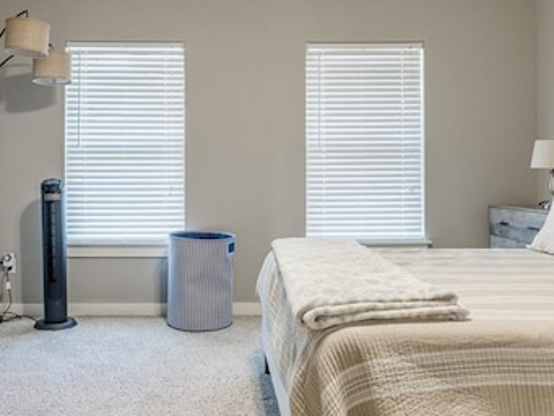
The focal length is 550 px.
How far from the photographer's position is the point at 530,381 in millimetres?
1358

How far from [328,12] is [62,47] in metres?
2.07

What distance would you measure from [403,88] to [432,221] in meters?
1.07

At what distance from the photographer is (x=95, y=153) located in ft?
13.9

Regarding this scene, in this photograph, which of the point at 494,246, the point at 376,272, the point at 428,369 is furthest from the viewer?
the point at 494,246

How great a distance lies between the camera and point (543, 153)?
3.56 m

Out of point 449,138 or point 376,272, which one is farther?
point 449,138

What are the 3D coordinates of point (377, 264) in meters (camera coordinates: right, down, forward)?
(0.36, 0.19, 1.99)

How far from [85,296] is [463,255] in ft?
9.36

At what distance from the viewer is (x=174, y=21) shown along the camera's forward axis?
4139mm

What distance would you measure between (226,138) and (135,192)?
822 millimetres

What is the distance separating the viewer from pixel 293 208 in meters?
4.27

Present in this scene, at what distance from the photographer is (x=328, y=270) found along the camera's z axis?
1.88m

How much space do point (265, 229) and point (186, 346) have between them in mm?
1151

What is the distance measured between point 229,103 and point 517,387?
3.22 meters

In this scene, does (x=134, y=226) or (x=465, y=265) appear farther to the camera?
(x=134, y=226)

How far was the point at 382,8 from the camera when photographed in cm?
421

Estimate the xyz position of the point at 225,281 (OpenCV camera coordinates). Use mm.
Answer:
(-363, 504, 3875)

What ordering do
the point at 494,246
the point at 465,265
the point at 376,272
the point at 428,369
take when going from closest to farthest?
the point at 428,369, the point at 376,272, the point at 465,265, the point at 494,246

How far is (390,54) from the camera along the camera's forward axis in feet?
14.1

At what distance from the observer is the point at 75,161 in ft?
13.8

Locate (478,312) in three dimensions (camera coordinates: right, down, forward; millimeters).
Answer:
(549, 282, 1550)

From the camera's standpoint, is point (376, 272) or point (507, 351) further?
point (376, 272)
